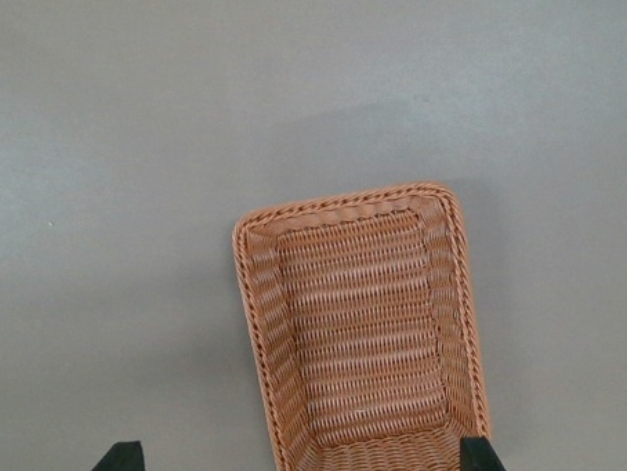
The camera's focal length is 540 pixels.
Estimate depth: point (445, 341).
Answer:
61.3 cm
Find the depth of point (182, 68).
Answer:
62.4 cm
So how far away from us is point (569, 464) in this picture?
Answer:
63.3 cm
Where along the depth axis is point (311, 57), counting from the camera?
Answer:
60.7 cm
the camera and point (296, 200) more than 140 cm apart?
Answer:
no
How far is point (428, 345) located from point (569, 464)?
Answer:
23.5 cm
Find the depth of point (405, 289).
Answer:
62.4 cm
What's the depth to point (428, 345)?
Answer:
62.9 cm
